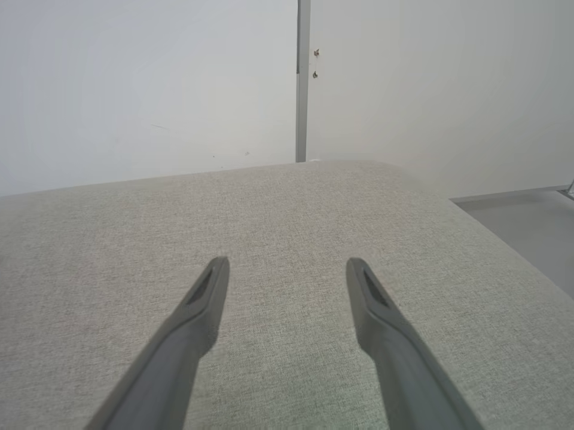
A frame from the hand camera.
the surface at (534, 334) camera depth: 7.5 inches
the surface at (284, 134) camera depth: 22.8 inches
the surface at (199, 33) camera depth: 18.3 inches
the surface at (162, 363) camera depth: 2.5 inches
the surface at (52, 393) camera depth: 5.7 inches
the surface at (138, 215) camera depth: 11.3 inches
